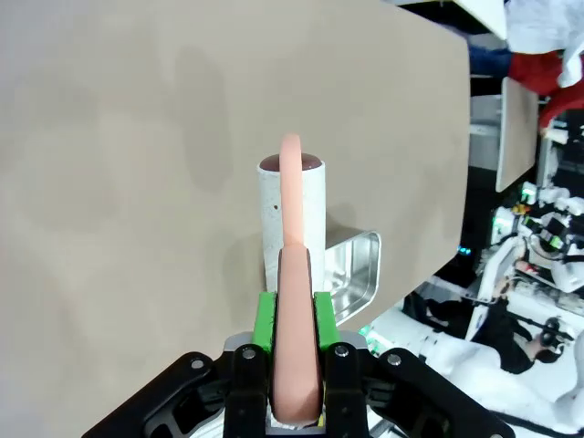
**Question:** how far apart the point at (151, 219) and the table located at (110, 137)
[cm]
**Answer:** 9.0 cm

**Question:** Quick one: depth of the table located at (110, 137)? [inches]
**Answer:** 10.3 in

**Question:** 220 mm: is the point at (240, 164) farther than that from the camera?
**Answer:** Yes

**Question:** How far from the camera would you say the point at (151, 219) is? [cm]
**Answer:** 30.8 cm

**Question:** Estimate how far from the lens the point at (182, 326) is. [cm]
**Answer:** 35.7 cm

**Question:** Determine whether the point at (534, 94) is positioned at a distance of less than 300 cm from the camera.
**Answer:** Yes

